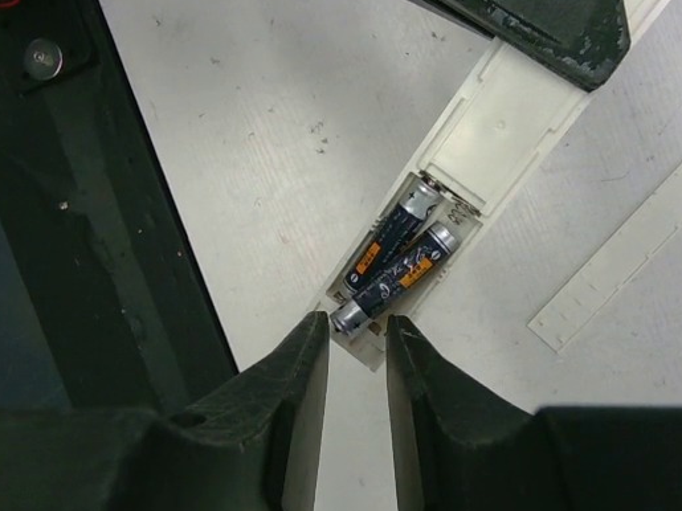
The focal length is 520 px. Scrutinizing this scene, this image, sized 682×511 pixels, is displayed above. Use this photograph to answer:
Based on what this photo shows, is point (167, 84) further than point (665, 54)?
Yes

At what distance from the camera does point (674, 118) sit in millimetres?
323

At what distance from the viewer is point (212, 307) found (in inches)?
15.24

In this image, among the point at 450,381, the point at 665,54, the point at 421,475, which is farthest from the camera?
the point at 665,54

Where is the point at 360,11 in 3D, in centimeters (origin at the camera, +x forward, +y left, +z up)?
(35.4, -1.4, 16.6)

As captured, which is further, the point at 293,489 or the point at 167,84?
the point at 167,84

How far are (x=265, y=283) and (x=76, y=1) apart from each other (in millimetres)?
246

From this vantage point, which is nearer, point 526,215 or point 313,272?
point 526,215

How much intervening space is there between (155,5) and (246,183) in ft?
0.473

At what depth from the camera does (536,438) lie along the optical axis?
33mm

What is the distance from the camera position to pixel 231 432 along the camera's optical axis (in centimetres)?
6.8

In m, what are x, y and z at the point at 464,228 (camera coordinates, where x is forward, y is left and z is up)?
(0.144, -0.034, 0.008)

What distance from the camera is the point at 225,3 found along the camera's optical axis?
0.370 metres

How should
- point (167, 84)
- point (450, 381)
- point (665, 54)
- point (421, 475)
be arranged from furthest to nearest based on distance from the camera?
point (167, 84)
point (665, 54)
point (450, 381)
point (421, 475)

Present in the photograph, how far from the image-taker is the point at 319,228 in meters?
0.368

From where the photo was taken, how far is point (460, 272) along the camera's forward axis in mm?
352

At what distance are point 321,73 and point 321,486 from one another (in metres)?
0.295

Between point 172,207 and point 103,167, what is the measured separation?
0.198 ft

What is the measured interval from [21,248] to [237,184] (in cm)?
17.9

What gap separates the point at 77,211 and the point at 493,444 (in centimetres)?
41.6

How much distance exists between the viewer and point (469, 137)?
136mm

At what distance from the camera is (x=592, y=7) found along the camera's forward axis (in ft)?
0.373

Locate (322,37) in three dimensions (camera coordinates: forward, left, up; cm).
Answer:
(36.0, 1.3, 15.0)
